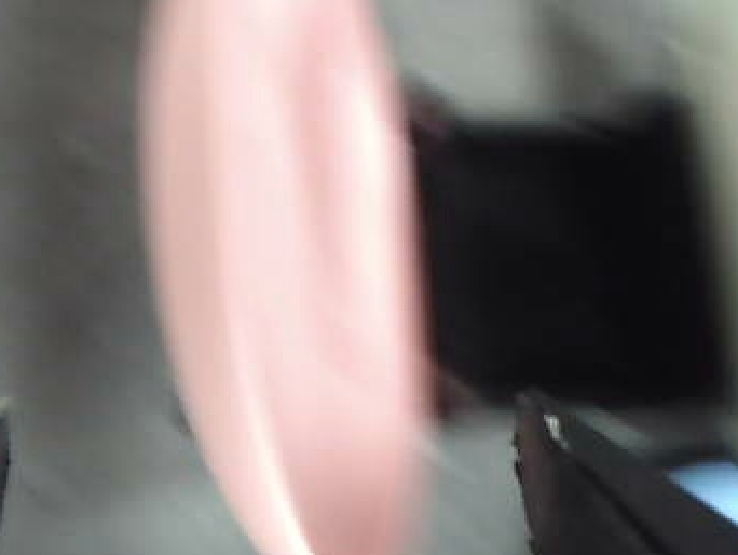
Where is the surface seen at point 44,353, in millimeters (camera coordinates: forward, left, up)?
(342, 115, -27)

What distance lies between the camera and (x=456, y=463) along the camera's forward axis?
383 millimetres

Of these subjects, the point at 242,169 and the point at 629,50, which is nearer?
the point at 242,169

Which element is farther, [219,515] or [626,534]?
[219,515]

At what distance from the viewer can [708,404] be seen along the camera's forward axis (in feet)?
1.24

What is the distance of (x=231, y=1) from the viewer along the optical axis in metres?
0.21

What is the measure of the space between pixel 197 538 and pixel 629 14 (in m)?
0.28

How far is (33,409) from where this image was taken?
0.34m

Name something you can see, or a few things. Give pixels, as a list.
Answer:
- pink plate (281, 242)

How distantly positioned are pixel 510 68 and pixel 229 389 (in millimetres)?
252

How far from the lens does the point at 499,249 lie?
39.3cm

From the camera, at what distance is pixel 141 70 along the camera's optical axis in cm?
36.7

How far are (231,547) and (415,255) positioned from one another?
0.414 ft

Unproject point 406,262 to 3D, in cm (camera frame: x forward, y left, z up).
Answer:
(37.1, -1.4, 0.6)

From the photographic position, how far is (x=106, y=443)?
34.5 cm

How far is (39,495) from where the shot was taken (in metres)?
0.34

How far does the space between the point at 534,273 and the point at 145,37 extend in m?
0.18

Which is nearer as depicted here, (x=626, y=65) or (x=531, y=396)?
(x=531, y=396)
